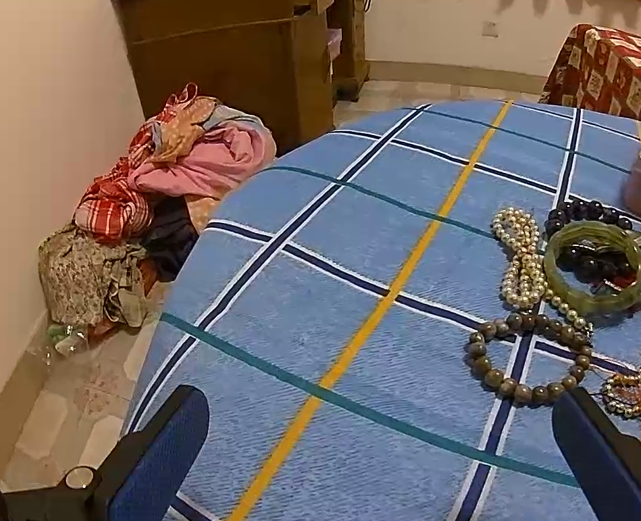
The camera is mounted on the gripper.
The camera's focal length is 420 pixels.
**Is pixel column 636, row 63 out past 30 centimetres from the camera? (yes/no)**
yes

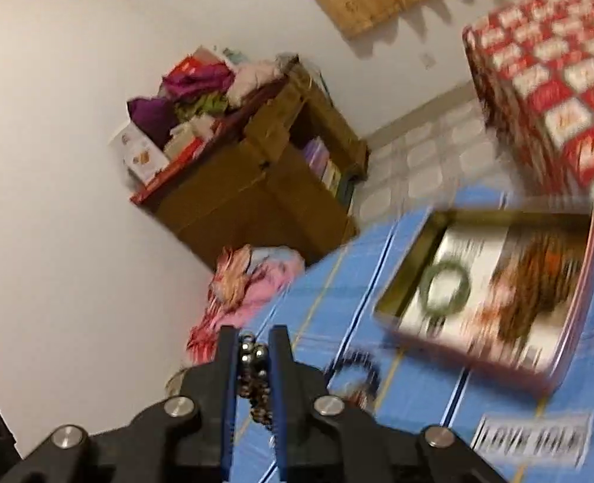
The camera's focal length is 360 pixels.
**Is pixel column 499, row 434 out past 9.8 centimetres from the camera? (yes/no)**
yes

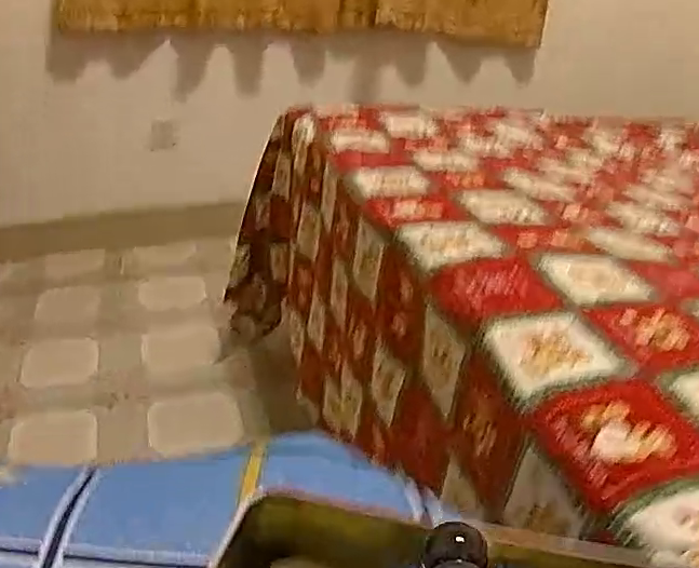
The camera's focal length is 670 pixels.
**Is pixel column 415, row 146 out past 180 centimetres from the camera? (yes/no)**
no

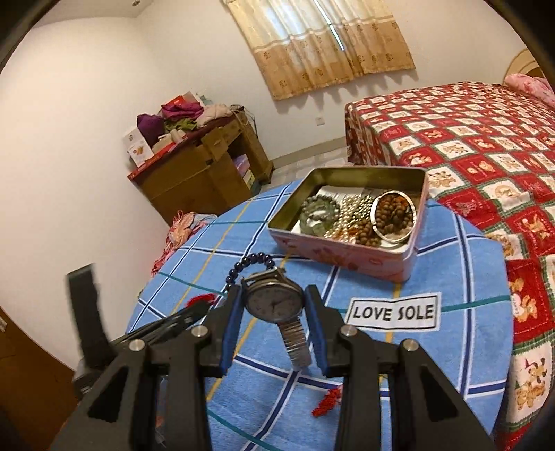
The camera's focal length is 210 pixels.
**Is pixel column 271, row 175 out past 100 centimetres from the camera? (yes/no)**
yes

